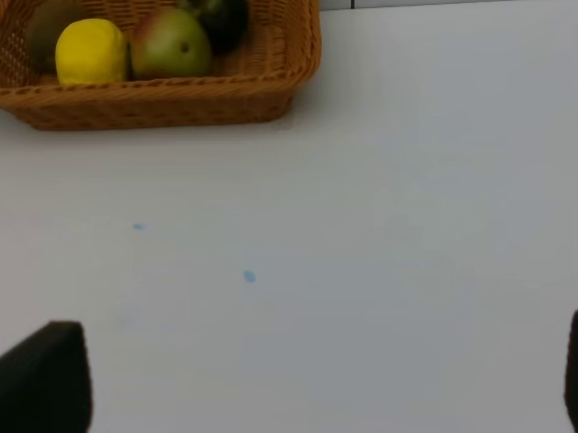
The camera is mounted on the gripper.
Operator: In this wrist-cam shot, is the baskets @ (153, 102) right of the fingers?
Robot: no
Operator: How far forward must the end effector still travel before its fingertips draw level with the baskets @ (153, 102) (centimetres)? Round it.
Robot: 41 centimetres
